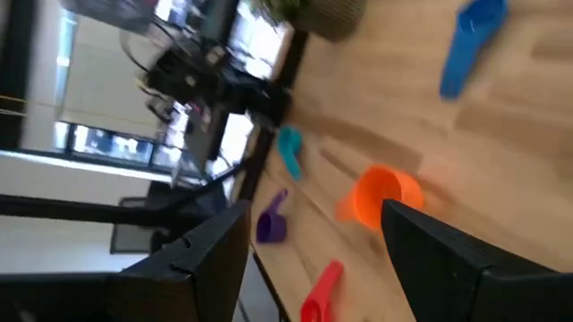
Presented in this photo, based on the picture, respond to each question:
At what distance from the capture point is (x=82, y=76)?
2684 millimetres

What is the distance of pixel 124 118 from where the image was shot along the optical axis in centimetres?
294.9

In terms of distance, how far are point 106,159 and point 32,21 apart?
4.572ft

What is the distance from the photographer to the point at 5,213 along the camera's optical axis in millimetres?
599

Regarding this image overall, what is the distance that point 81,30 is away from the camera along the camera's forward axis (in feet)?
8.404

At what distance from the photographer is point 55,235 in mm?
2920

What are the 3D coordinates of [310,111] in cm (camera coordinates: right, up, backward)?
(4.2, 11.6, -66.4)

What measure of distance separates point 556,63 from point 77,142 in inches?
145.84

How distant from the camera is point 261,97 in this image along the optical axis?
0.743 metres

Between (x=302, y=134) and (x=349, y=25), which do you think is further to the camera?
(x=302, y=134)

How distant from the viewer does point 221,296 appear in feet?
0.243

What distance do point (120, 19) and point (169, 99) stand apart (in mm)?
1706

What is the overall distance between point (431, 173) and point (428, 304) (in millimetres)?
339

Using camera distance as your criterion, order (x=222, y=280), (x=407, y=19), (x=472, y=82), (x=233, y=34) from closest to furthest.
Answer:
(x=222, y=280), (x=472, y=82), (x=407, y=19), (x=233, y=34)

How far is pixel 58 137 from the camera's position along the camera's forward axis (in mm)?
2919

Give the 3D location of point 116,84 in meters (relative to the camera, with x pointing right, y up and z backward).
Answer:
(-1.710, 0.759, -2.815)

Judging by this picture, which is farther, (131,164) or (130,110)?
(131,164)

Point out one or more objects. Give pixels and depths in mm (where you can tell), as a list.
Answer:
- orange cup (380, 197)
- blue cup (470, 40): 344 mm
